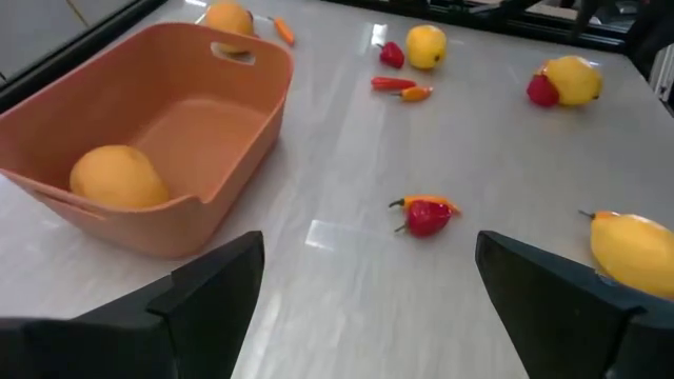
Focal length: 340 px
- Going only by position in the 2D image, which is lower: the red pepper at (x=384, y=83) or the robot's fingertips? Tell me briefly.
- In the 2D image, the robot's fingertips appear lower than the red pepper at (x=384, y=83).
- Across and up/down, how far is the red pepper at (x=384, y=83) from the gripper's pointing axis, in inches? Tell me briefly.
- Shift 1.7 in to the right and 1.5 in up.
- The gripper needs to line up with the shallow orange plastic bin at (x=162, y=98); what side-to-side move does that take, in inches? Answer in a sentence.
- Relative to the jaws, the side-to-side position of the shallow orange plastic bin at (x=162, y=98) is 7.4 in to the left.
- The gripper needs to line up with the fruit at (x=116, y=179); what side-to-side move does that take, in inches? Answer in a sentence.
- Relative to the jaws, the side-to-side position of the fruit at (x=116, y=179) is 6.2 in to the left.
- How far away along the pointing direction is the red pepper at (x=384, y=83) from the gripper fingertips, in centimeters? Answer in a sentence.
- Moving straight along its axis, the tool tip reaches the level of the red pepper at (x=384, y=83) after 33.1 cm.
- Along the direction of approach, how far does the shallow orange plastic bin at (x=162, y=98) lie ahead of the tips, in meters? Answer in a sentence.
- The approach depth from the fingertips to the shallow orange plastic bin at (x=162, y=98) is about 0.254 m.
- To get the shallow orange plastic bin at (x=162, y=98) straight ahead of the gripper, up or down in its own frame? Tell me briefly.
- It's up in the gripper's frame.
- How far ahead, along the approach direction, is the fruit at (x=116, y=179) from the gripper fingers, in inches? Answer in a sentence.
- For the fingertips to be even with the fruit at (x=116, y=179), the arm must advance 4.6 in.
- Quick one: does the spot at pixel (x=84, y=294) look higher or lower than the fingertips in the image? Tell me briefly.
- In the image, the spot at pixel (x=84, y=294) appears lower than the fingertips.
